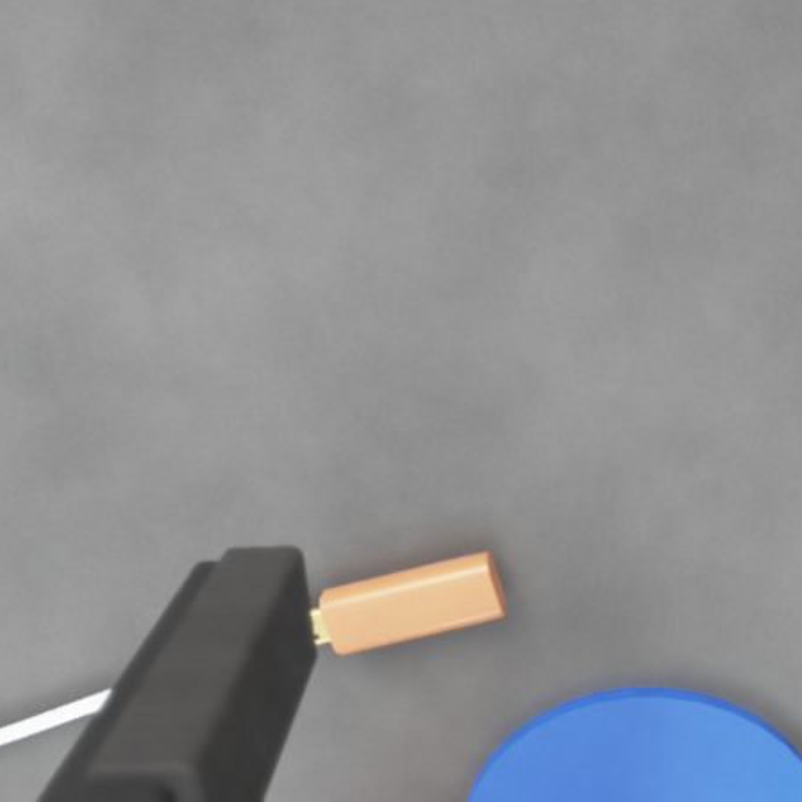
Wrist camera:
Q: how far should the hand go to the side and up or down to be in front of the plug located at x=409, y=604
A: Left by 0.032 meters; down by 0.052 meters.
Q: How much distance separates the camera from the plug located at x=409, y=604?
A: 0.206 meters.
Q: Robot, how far forward along the gripper's axis is point x=331, y=33 from your fingertips?
A: 0.089 meters.
Q: Side of point x=331, y=33 with respect to the end effector: left or right?
A: Left.
